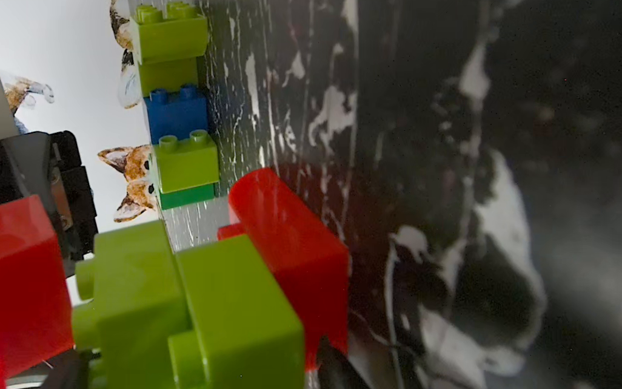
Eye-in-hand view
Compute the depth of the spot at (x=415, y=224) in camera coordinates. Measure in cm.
The z-distance from the camera to the spot at (x=415, y=224) is 7.7 centimetres.
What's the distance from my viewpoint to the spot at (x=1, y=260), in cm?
Seen from the camera, the spot at (x=1, y=260) lies at a depth of 8.3 centimetres.
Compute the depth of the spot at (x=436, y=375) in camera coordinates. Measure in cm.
Seen from the camera, the spot at (x=436, y=375) lies at a depth of 8.2 centimetres.
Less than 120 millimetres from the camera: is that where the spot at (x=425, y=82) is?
yes
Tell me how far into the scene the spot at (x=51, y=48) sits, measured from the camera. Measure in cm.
Looking through the camera, the spot at (x=51, y=48) is about 61.1 centimetres away.
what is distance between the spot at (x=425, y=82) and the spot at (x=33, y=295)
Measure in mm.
A string stretched from the spot at (x=425, y=82) to the spot at (x=33, y=295) would measure 94 millimetres.
